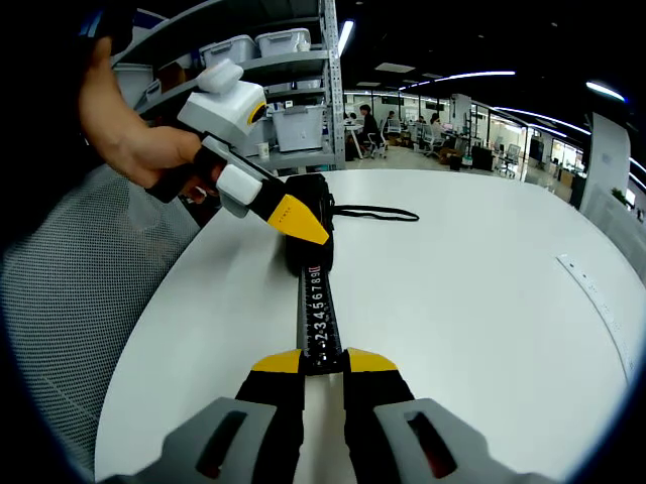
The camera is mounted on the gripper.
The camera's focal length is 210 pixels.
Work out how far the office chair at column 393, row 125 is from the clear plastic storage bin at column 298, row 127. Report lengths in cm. around 547.0cm
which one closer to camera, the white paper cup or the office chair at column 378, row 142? the white paper cup
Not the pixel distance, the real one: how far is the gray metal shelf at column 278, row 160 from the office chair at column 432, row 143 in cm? around 479.4cm
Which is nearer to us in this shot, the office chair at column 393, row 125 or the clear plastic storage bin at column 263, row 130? the clear plastic storage bin
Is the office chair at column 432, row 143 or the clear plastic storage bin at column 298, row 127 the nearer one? the clear plastic storage bin
